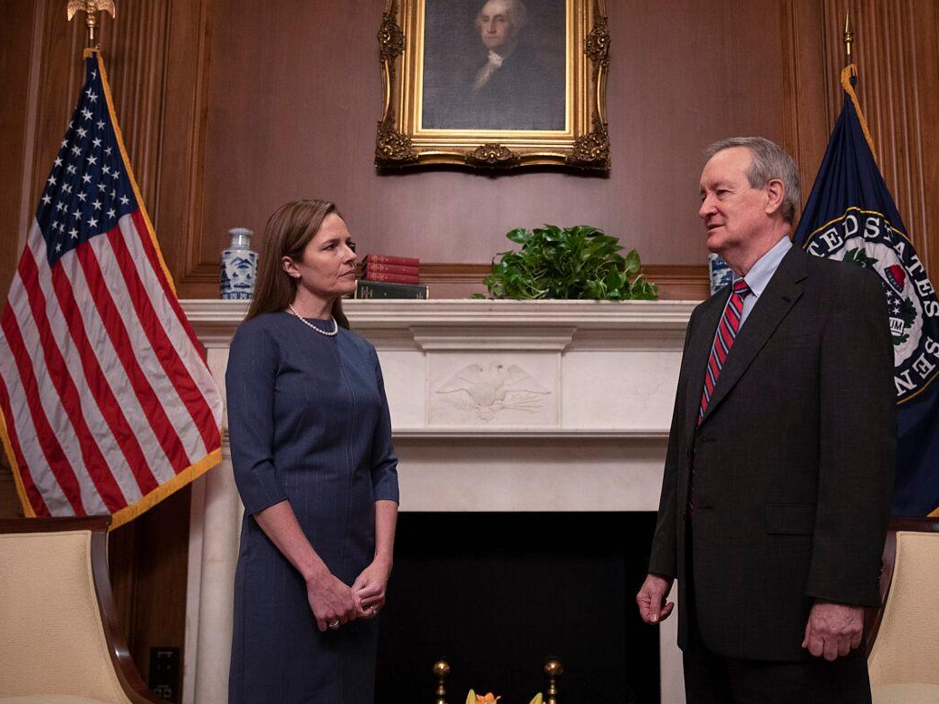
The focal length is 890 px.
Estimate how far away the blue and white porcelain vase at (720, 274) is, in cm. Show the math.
Edge pixels: (711, 253), (713, 295)
Physical size ≈ 15.4 cm
Size in the image = √((713 - 711)² + (295 - 253)²) = 42 px
Depth = focal length · physical size / size in the image = 890 · 15.4 / 42 = 326.3 cm
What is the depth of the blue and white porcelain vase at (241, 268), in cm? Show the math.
Edge pixels: (241, 227), (236, 300)
Physical size ≈ 26.6 cm
Size in the image = √((241 - 236)² + (300 - 227)²) = 73 px
Depth = focal length · physical size / size in the image = 890 · 26.6 / 73 = 324.3 cm
